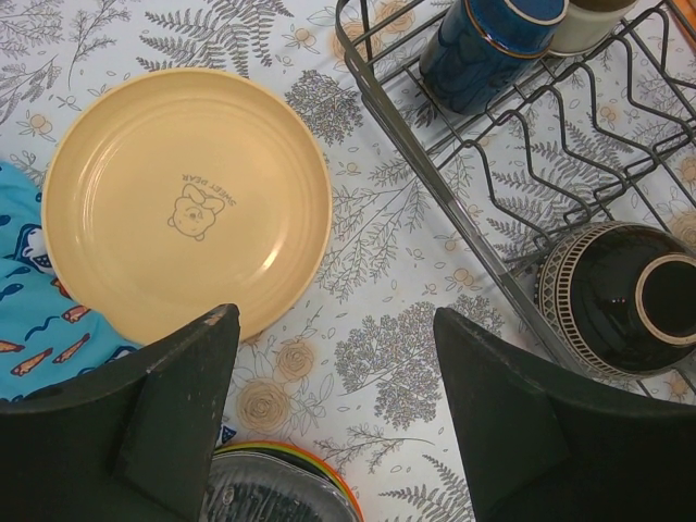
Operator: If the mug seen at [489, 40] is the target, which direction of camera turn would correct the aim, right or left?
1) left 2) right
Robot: 2)
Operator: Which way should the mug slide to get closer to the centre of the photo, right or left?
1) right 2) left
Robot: 2)
